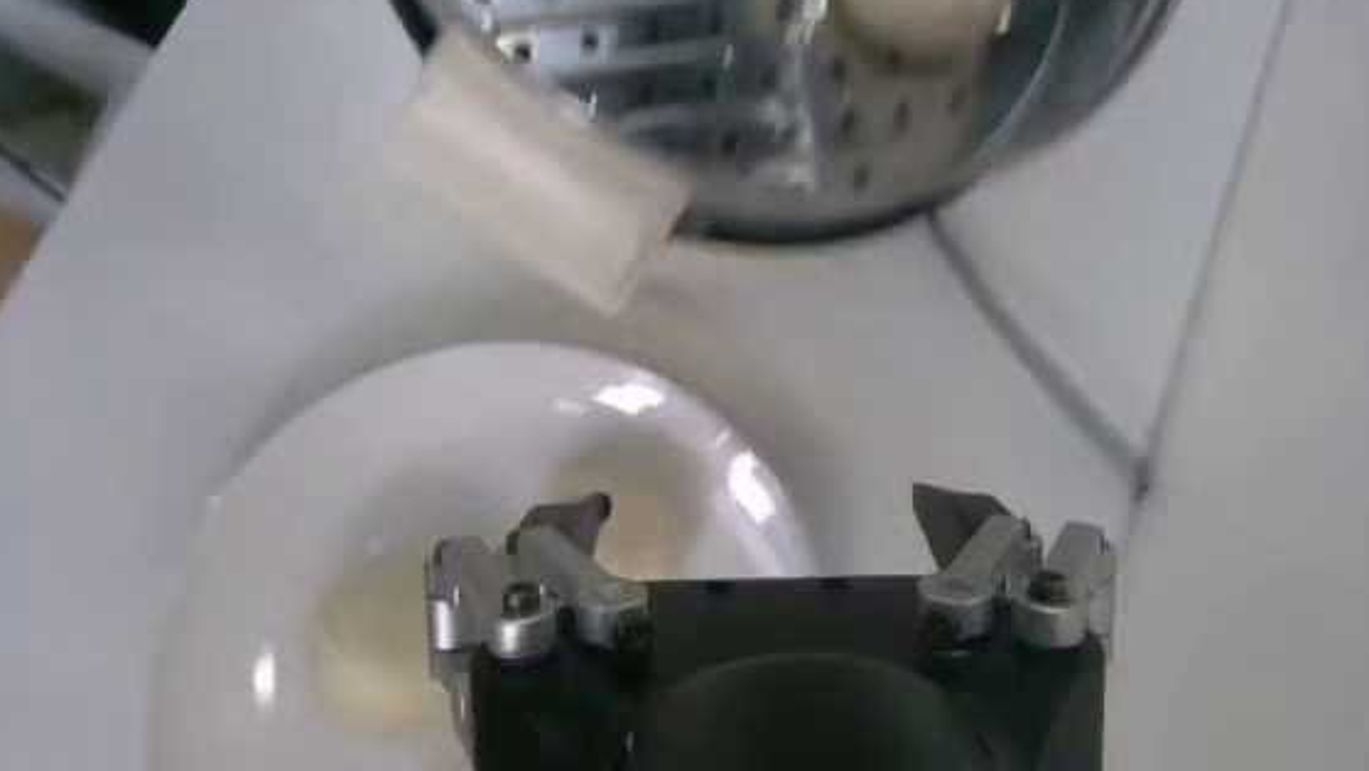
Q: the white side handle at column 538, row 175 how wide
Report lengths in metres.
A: It's about 0.043 m across.
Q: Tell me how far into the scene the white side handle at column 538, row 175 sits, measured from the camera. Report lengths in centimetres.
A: 23.9 cm, roughly.
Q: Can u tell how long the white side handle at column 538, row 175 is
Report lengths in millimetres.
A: Approximately 84 mm.
